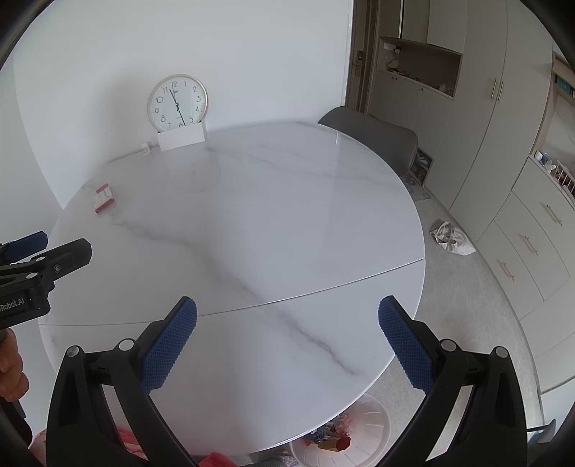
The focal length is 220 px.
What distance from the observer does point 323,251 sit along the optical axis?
1.444 feet

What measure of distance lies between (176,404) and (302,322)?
0.825 feet

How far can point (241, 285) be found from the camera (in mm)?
387

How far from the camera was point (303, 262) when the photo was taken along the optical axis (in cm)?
42.2

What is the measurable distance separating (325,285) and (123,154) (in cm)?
99.7

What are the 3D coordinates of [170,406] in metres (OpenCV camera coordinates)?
(-0.180, 0.263, 0.234)

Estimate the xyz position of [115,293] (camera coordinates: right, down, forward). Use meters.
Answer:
(-0.362, 0.119, 0.355)

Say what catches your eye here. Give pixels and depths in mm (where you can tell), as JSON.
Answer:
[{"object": "white bin", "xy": [363, 431]}, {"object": "table", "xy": [287, 222], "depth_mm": 490}]

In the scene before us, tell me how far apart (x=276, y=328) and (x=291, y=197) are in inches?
12.78

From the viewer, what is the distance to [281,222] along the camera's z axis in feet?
1.613

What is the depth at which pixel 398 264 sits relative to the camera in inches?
16.36

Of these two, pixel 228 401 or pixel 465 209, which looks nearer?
pixel 228 401

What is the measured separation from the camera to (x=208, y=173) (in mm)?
624

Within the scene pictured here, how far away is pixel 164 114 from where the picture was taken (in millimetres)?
689

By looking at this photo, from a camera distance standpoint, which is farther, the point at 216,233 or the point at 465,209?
the point at 465,209

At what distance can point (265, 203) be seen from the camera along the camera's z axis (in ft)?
1.747

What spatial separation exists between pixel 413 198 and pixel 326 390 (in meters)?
1.947

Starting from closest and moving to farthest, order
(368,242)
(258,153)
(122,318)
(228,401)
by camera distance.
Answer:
(228,401), (122,318), (368,242), (258,153)
